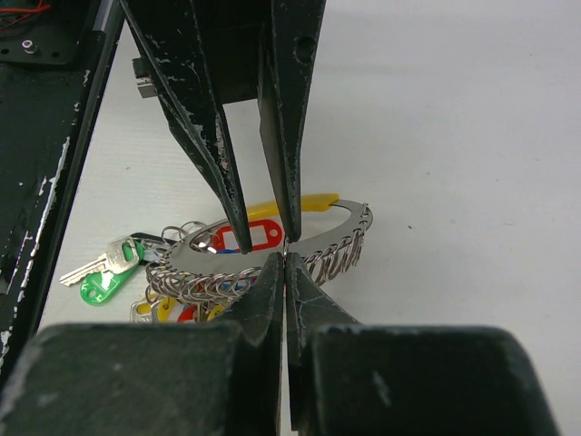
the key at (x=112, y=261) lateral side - Left.
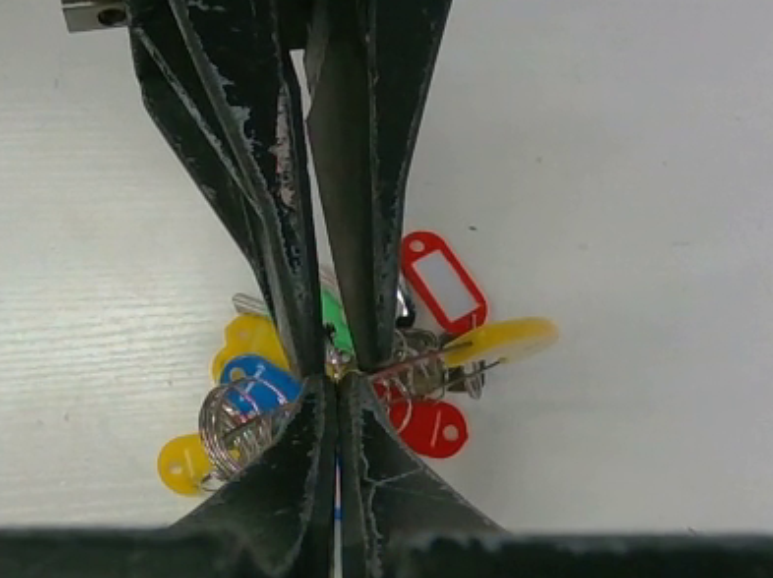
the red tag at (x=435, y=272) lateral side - Right.
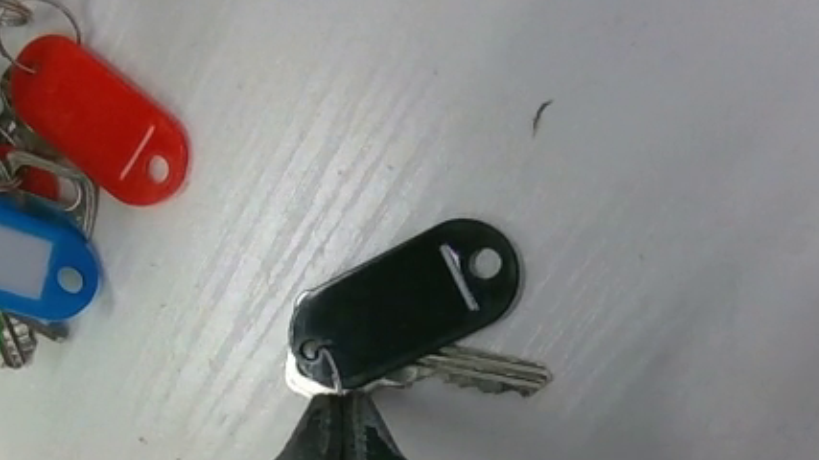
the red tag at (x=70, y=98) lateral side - Left.
